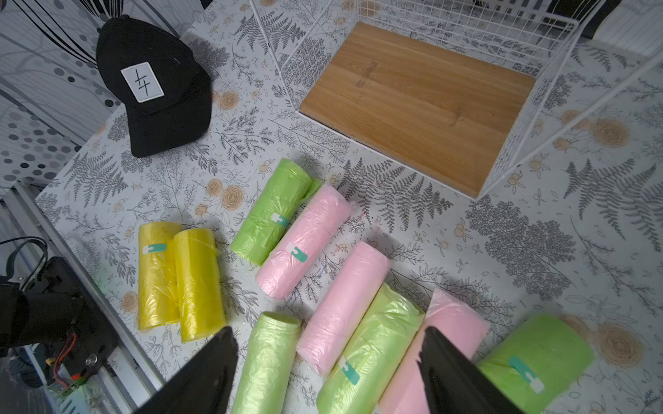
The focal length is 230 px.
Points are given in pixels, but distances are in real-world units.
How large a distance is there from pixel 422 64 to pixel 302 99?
198 mm

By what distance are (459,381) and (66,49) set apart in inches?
28.01

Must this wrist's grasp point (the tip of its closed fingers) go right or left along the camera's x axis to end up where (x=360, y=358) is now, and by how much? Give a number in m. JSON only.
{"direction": "right", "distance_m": 0.032}

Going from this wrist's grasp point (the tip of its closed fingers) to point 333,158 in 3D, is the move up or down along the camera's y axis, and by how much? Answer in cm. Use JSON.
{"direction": "up", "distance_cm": 12.0}

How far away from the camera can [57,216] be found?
425 millimetres

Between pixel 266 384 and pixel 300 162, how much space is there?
0.27 metres

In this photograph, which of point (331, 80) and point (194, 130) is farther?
point (194, 130)

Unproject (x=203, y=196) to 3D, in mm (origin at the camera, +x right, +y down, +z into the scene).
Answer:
(-205, -16, 381)

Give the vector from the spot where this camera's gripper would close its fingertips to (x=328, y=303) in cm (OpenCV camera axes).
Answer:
(0.0, 5.3, 17.0)

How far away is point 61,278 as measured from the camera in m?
0.38

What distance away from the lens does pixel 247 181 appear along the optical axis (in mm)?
374

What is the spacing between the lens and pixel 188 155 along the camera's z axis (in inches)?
16.14

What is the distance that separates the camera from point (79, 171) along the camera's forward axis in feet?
1.46

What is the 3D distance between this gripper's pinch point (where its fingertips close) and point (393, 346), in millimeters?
177

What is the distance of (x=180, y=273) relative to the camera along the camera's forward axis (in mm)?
303

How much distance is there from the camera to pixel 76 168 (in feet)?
1.48

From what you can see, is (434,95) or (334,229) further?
(434,95)

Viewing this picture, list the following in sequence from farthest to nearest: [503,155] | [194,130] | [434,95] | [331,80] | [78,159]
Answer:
[78,159]
[194,130]
[331,80]
[434,95]
[503,155]

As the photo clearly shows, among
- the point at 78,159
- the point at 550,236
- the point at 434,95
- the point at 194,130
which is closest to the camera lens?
the point at 550,236

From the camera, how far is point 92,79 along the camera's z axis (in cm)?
47.6

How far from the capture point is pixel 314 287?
31.4cm

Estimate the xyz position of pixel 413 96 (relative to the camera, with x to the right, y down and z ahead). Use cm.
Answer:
(12.7, -15.4, 34.8)

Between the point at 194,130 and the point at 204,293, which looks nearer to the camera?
the point at 204,293

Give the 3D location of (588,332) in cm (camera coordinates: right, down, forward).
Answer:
(28.0, 12.6, 24.9)

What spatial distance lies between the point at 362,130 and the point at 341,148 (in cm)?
3.9

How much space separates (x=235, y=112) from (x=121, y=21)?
0.22m

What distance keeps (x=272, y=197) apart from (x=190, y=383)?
250 mm
